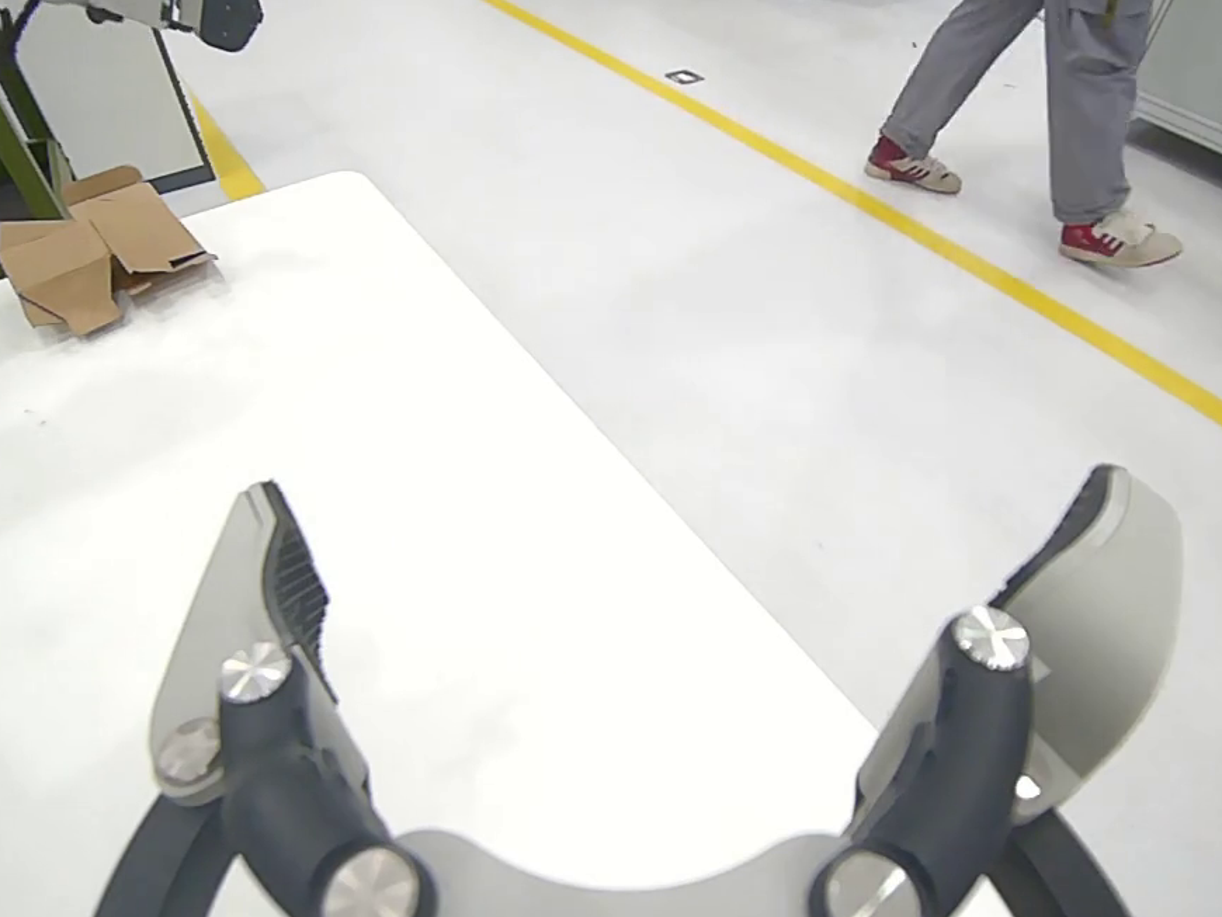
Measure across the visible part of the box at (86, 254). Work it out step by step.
Actual span ≈ 14.1 cm
Edge pixels: (18, 294), (167, 209)
Span in pixels = √((167 - 18)² + (294 - 209)²) = 172 px
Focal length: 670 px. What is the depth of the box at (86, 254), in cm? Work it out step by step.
Distance from the camera = focal length × actual span / span in pixels = 670 × 14.1 / 172 = 54.9 cm
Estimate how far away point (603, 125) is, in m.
2.120
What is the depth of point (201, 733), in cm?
7.7
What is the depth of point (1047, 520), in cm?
128.3
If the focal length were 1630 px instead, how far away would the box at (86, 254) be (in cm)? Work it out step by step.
Distance from the camera = focal length × actual span / span in pixels = 1630 × 14.1 / 172 = 133.6 cm
